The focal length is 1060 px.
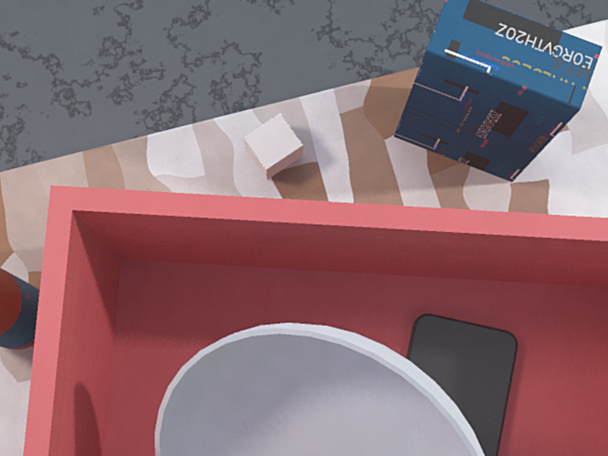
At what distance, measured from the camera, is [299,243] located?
0.614 meters

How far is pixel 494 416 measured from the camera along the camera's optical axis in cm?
69.2

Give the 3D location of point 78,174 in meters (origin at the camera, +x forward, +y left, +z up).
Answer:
(0.728, 0.154, 0.037)

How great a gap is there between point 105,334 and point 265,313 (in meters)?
0.107

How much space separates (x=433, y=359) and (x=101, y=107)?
0.786m

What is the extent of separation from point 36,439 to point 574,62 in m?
0.339

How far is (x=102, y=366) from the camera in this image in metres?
0.666

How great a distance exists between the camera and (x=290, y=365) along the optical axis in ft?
1.902

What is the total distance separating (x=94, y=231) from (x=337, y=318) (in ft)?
0.601

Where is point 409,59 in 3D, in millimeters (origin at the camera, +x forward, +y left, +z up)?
(1382, -138, 219)

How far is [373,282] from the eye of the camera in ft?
2.345

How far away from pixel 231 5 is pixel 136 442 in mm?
820

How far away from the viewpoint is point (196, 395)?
0.583 meters

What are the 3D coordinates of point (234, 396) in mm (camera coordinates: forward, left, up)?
(594, 39, -94)

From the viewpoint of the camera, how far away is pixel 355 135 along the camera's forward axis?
0.736m

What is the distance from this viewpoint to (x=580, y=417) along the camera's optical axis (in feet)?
2.299

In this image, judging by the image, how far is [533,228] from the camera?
1.814 ft

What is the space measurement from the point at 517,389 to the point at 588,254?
14.4 cm
